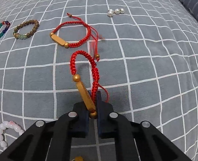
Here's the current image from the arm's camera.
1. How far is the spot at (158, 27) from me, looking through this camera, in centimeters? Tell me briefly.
The z-distance from the camera to the spot at (158, 27) is 17.8 centimeters.
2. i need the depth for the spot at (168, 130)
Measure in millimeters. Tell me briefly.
The spot at (168, 130) appears at a camera distance of 121 millimeters.
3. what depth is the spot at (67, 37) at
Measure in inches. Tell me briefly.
Seen from the camera, the spot at (67, 37) lies at a depth of 5.9 inches.
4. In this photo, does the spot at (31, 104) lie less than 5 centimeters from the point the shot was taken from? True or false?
false
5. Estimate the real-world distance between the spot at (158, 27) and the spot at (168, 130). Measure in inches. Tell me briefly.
The spot at (168, 130) lies at a distance from the spot at (158, 27) of about 7.9 inches.
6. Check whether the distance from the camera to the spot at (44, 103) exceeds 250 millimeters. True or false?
false
